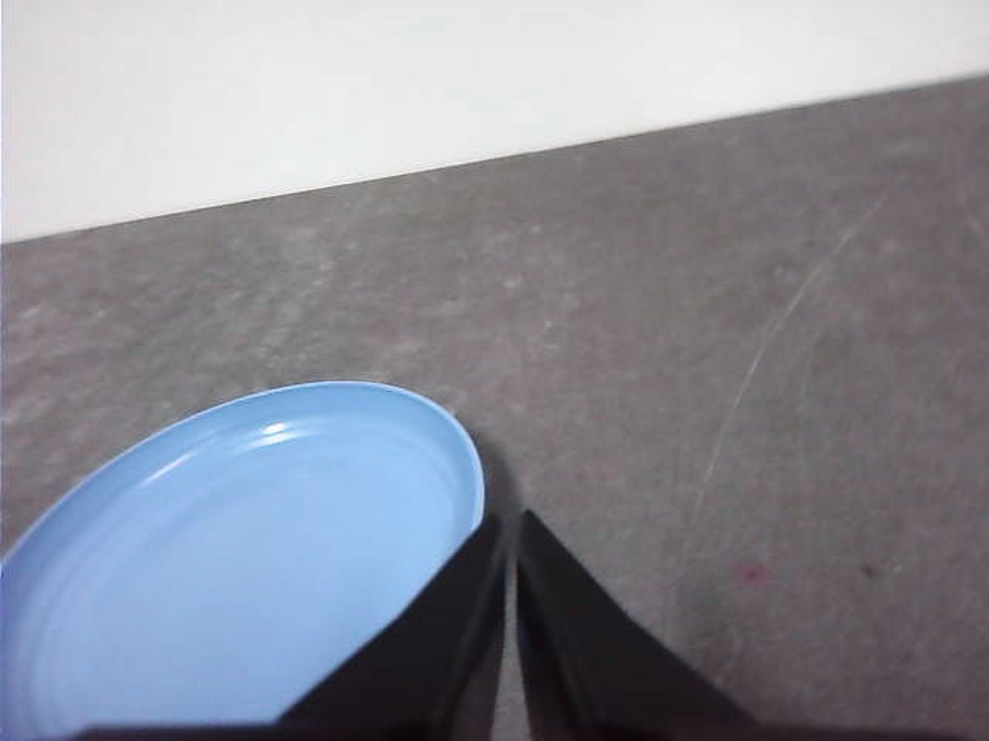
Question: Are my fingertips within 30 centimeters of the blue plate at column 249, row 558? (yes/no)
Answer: yes

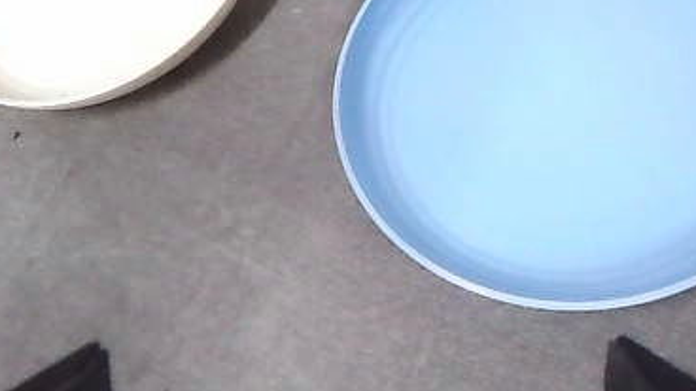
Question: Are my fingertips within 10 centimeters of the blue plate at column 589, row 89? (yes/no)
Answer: no

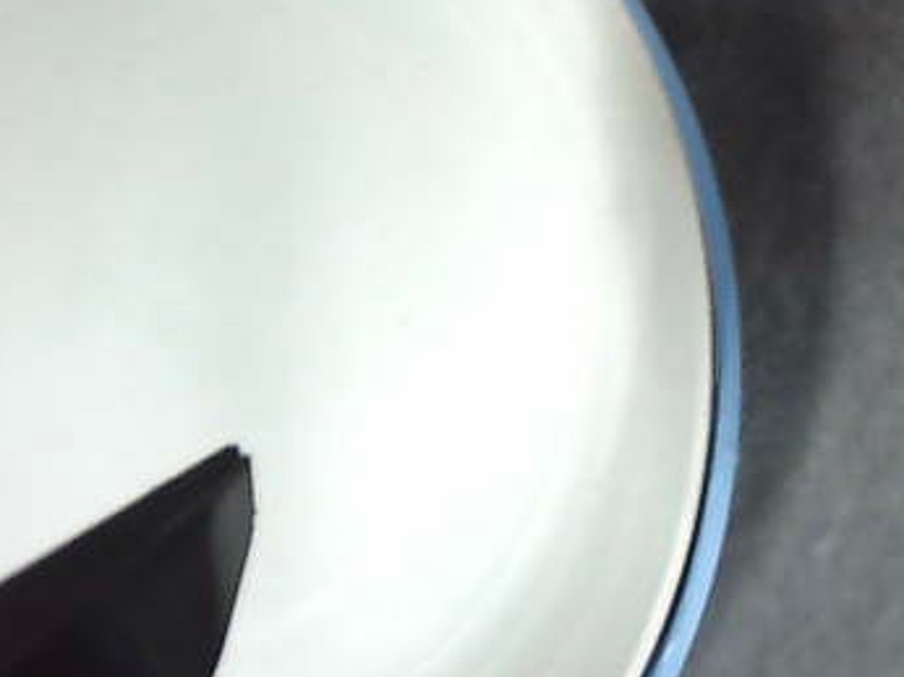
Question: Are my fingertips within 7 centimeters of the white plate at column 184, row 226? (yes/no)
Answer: no

